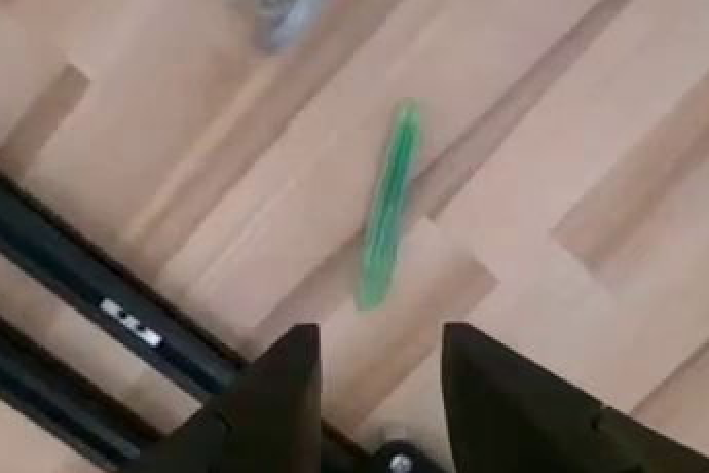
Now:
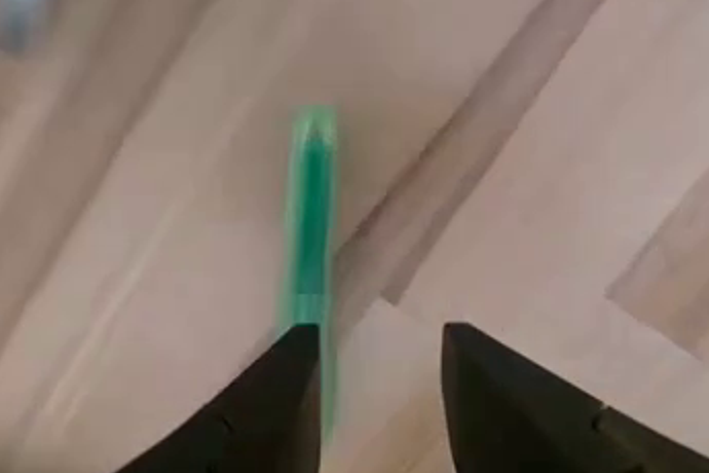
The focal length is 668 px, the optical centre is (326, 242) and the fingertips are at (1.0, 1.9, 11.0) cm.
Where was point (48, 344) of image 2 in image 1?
[231, 219]
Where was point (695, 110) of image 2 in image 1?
[612, 129]
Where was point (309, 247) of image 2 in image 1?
[392, 182]
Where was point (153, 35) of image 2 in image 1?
[336, 51]
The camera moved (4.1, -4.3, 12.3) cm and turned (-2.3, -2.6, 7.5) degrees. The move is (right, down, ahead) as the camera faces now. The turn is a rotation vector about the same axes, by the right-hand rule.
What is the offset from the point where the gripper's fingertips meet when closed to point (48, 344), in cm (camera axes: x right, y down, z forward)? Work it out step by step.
Match in image 1: (231, 219)
Lens distortion: small
Without the rotation = (231, 219) rotated by (2.3, 2.6, -7.5) degrees = (258, 203)
Shift in x = 258 - 48 = 210 px
Pixels from centre = 258 - 326 = -68 px
Depth = (focal length * move right - pixels from centre * move ahead) / shift = (668 * 4.1 - (-68) * 12.3) / 210 = (2738.8 - (-836.4)) / 210 = 3575.2 / 210 = 17.0 cm
Right of the camera = (x - centre x) * depth / focal length = (48 - 326) * 17.0 / 668 = -7.1 cm
Down from the camera = (y - centre y) * depth / focal length = (344 - 242) * 17.0 / 668 = 2.6 cm
From the fingertips = (right, down, depth) - fingertips = (-7.1, 2.6, 17.0) - (1.0, 1.9, 11.0) = (-8.1, 0.7, 6.0) cm
Would closing now pinch that exact spot? no
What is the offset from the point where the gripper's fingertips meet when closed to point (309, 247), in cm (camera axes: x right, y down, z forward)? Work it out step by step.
Match in image 1: (392, 182)
Lens distortion: small
Without the rotation = (392, 182) rotated by (2.3, 2.6, -7.5) degrees = (413, 144)
Shift in x = 413 - 309 = 104 px
Pixels from centre = 413 - 326 = 87 px
Depth = (focal length * move right - pixels from centre * move ahead) / shift = (668 * 4.1 - 87 * 12.3) / 104 = (2738.8 - 1070.1) / 104 = 1668.7 / 104 = 16.0 cm
Right of the camera = (x - centre x) * depth / focal length = (309 - 326) * 16.0 / 668 = -0.4 cm
Down from the camera = (y - centre y) * depth / focal length = (247 - 242) * 16.0 / 668 = 0.1 cm
From the fingertips = (right, down, depth) - fingertips = (-0.4, 0.1, 16.0) - (1.0, 1.9, 11.0) = (-1.4, -1.8, 5.0) cm
Would closing now pinch that exact spot? no
